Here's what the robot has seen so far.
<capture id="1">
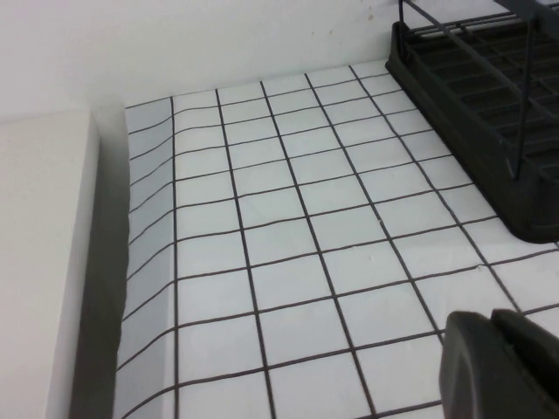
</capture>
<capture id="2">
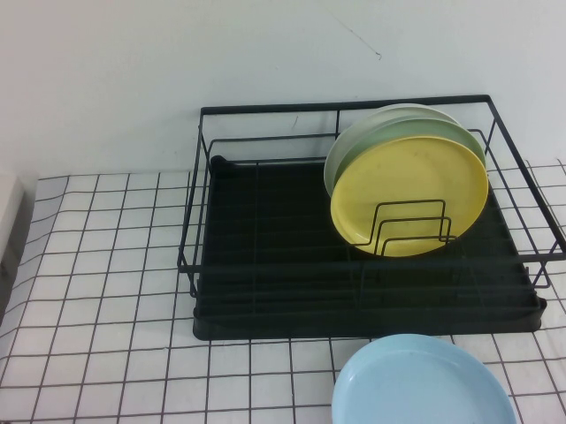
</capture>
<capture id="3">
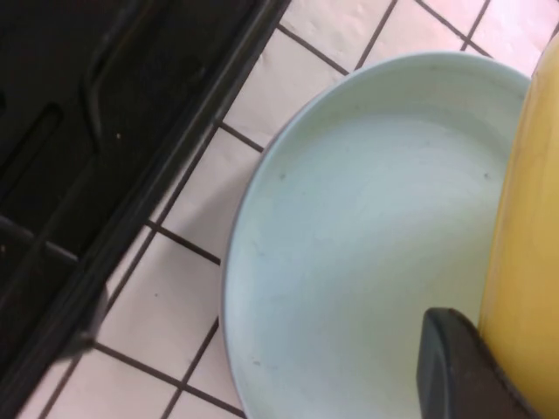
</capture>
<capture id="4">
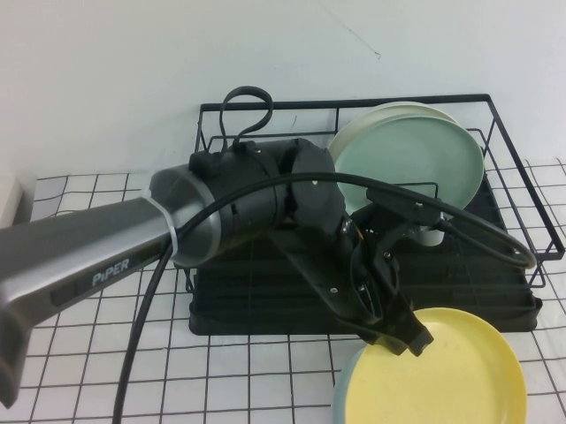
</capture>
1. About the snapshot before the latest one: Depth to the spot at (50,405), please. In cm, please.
About 19.1 cm
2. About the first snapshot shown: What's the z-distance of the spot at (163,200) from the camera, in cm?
About 39.6 cm
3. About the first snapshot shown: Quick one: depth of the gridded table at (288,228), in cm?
About 35.8 cm
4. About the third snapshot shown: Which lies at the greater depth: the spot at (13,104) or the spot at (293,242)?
The spot at (293,242)
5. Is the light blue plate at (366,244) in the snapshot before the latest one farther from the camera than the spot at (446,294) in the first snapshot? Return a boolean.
False
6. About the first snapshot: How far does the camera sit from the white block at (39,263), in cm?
About 34.9 cm
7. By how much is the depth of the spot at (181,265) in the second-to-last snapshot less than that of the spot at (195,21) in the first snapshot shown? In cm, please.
28.0 cm
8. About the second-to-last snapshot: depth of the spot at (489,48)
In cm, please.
About 26.0 cm
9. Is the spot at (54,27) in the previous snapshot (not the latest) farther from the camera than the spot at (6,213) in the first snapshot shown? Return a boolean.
False
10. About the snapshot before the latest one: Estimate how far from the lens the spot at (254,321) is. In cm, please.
About 20.4 cm
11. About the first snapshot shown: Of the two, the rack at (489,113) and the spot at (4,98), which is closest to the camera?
The rack at (489,113)
